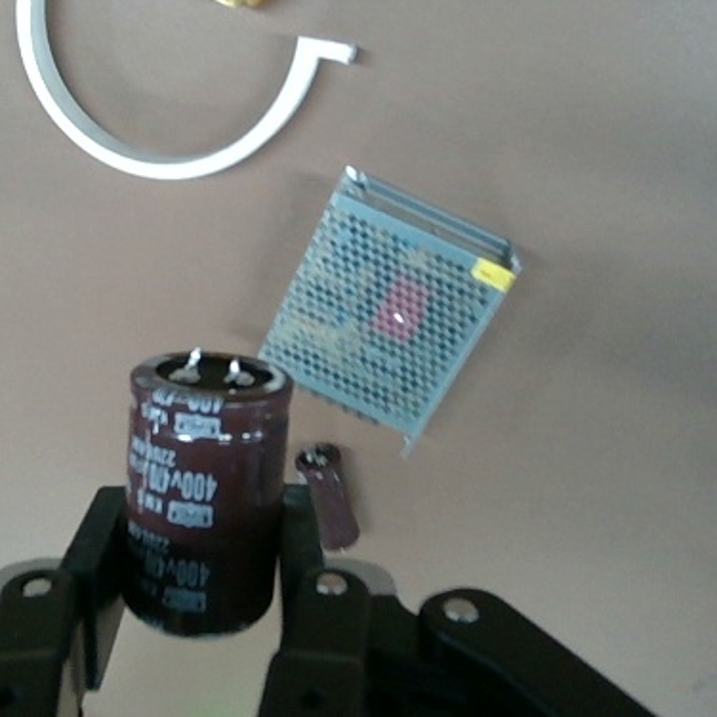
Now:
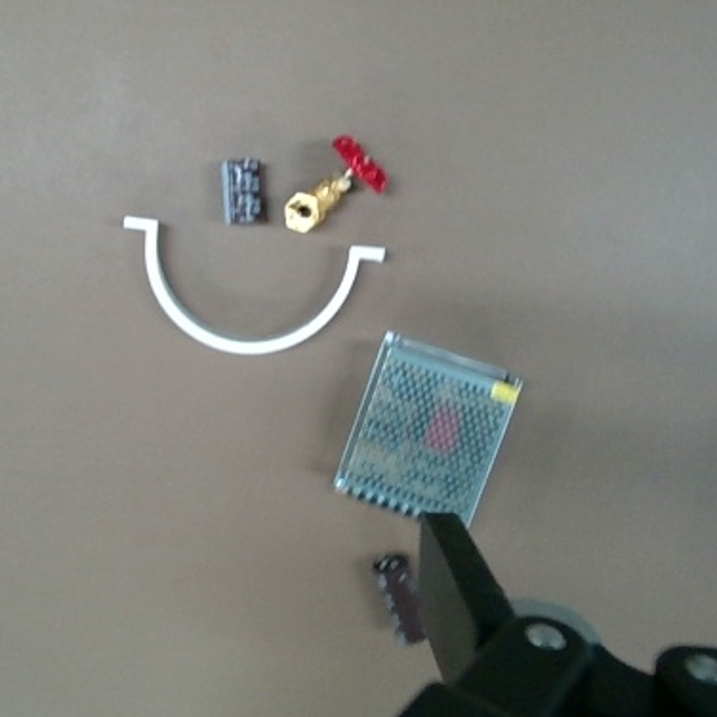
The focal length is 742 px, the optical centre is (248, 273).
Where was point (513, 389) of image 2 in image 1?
[508, 270]
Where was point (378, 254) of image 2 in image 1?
[343, 53]
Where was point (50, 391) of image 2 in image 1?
out of view
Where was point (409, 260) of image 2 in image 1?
[392, 63]
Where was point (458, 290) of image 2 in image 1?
[459, 116]
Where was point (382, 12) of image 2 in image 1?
out of view
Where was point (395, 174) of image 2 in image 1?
out of view
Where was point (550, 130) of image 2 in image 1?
out of view
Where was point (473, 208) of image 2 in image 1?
out of view
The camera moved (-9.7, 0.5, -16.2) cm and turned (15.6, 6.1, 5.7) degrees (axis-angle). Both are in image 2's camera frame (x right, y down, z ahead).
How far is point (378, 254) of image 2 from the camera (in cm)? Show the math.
In image 1: (343, 53)
Lens distortion: small
Corrected for the turn = (343, 53) rotated by (-15.6, -6.1, -5.7) degrees = (249, 258)
Parallax in x = 249 − 378 = -129 px
Pixels from centre = 249 − 248 = 1 px
Depth = (focal length × move right − pixels from centre × move ahead) / parallax = (742 × (-9.7) − 1 × (-16.2)) / (-129) = (-7197.4 − (-16.2)) / (-129) = -7181.2 / (-129) = 55.7 cm
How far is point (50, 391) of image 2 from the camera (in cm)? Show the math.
In image 1: out of view, so can't triangulate
Estimated depth ≈ 60.1 cm
